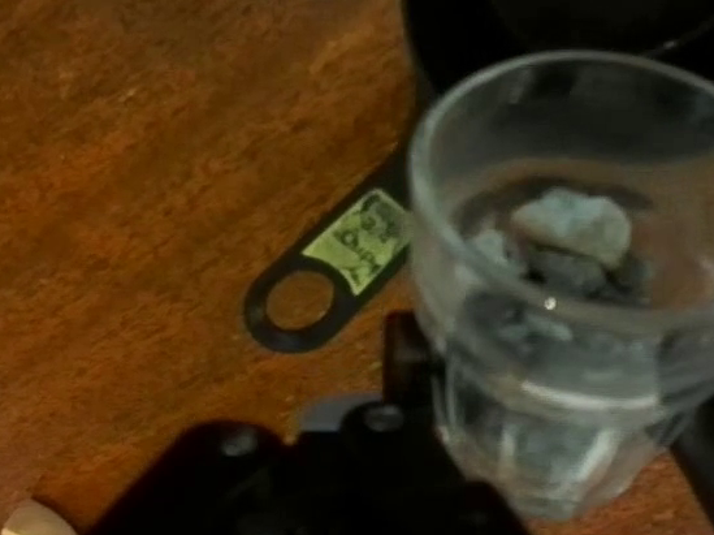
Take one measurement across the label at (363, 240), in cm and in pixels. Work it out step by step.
Physical span ≈ 1.5 cm
Endpoints: (340, 217), (388, 265)
Span in pixels = √((388 − 340)² + (265 − 217)²) = 68 px
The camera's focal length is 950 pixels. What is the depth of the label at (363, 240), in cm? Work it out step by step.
Distance = focal length × physical span / span in pixels = 950 × 1.5 / 68 = 21.0 cm
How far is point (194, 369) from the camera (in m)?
0.294
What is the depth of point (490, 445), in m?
0.148
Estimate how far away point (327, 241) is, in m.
0.216
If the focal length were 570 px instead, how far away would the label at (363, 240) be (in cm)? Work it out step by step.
Distance = focal length × physical span / span in pixels = 570 × 1.5 / 68 = 12.6 cm
